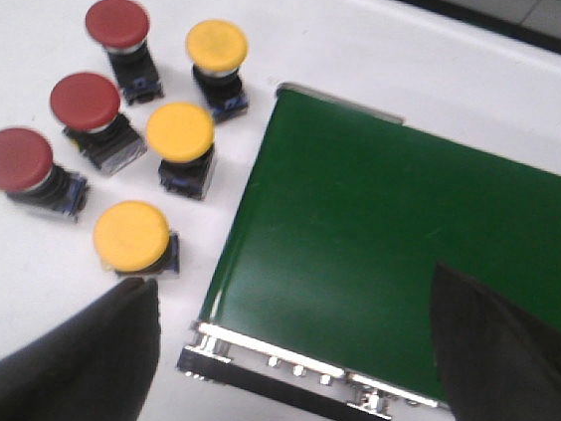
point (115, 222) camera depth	26 cm
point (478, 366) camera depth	10 cm
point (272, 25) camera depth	39 cm
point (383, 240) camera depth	27 cm
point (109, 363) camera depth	9 cm
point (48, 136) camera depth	35 cm
